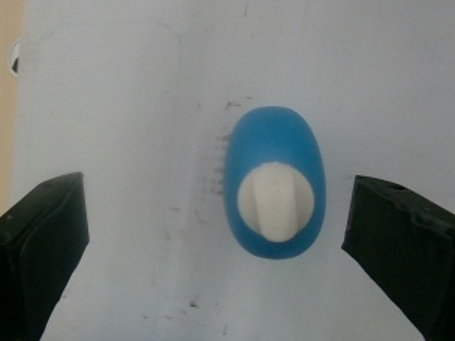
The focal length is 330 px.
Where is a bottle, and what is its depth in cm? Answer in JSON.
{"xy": [273, 142], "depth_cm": 16.1}
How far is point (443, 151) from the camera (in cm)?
28.9
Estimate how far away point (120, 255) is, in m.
0.364
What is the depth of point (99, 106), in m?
0.370
